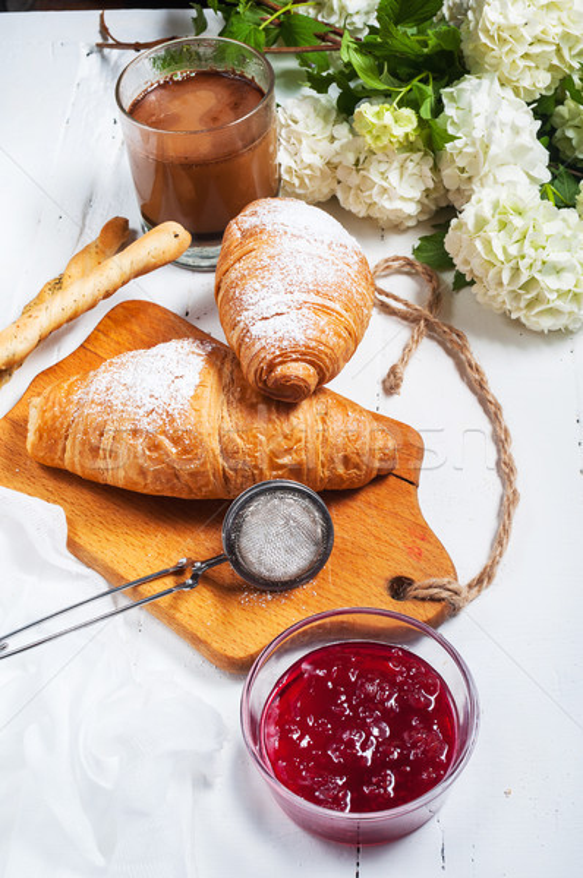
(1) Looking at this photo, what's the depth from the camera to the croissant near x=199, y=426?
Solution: Somewhere near 563 mm.
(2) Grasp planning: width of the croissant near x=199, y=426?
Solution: 65 mm
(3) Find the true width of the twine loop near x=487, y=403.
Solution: roughly 51 mm
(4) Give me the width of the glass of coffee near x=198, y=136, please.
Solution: About 68 mm across.
